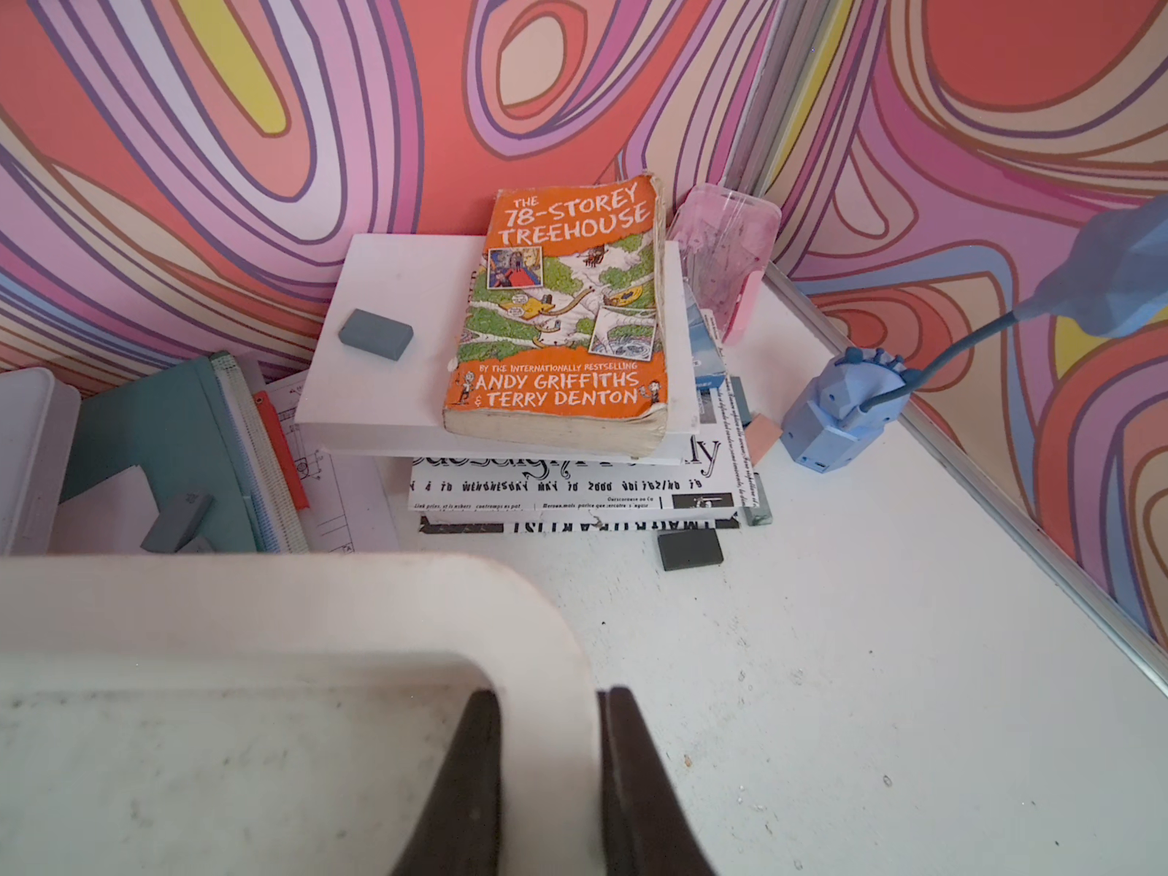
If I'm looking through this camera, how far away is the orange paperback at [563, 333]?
30.8 cm
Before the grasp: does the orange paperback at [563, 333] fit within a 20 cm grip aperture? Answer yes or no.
yes
